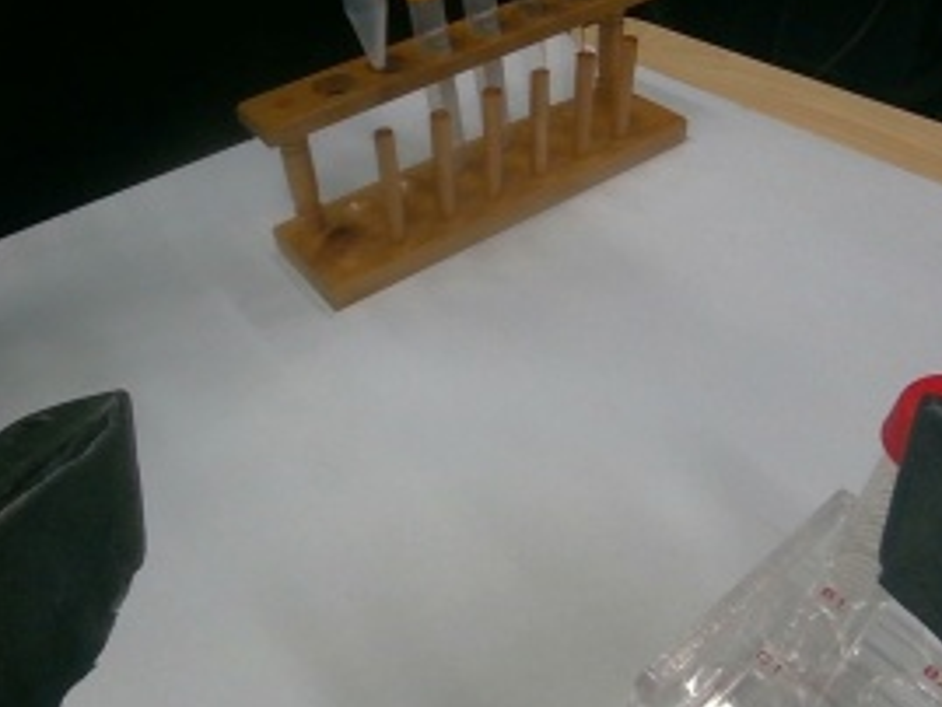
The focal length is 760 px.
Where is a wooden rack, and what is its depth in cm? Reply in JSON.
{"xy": [358, 239], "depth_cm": 38.9}
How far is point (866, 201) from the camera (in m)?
0.39
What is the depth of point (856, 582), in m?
0.17
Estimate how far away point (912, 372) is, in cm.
31.1
